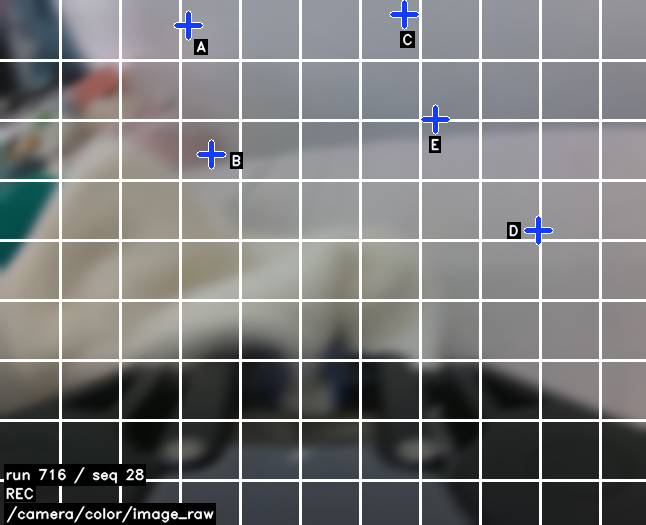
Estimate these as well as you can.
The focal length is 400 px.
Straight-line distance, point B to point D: 154.8 centimeters.
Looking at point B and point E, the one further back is point B.
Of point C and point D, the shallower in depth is point D.
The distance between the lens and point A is 130.4 centimeters.
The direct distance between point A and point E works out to 101.7 centimeters.
